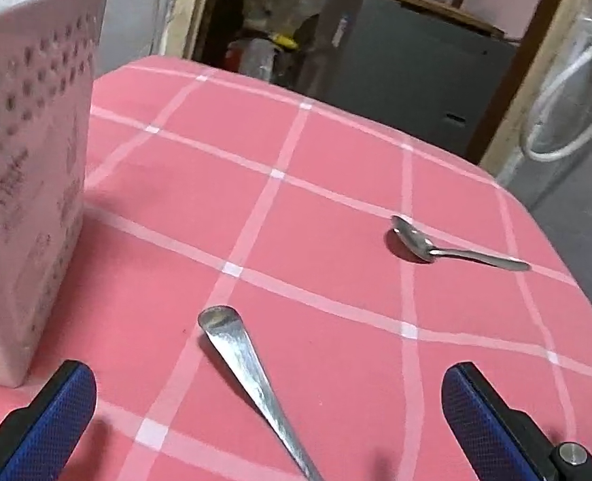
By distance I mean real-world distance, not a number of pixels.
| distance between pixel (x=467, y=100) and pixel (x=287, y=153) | 99.5cm. |
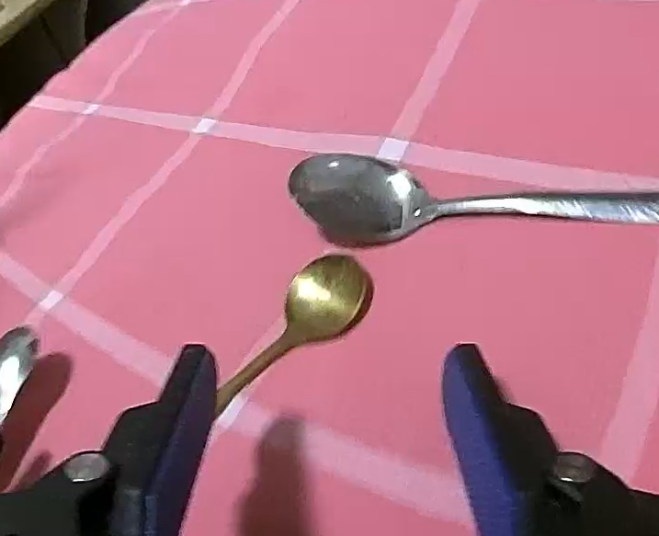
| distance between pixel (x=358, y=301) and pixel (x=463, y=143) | 7.0cm. |
